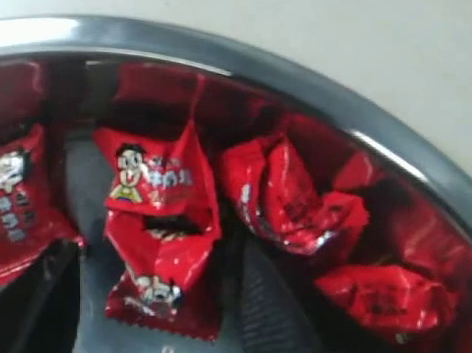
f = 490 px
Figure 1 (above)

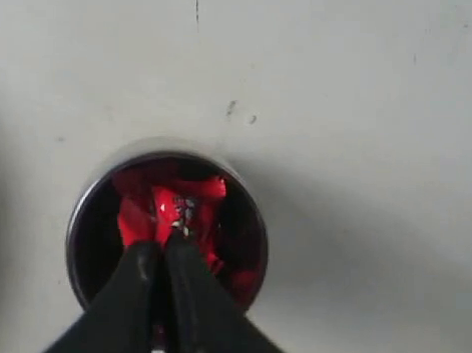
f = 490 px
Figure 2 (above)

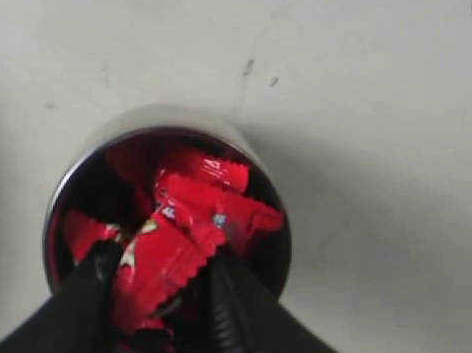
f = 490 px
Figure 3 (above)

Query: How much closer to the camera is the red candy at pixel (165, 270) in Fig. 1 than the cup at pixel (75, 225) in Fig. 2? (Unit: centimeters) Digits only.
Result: 4.6
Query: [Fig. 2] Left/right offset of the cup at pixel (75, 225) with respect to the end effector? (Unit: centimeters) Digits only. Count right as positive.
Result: -2.9
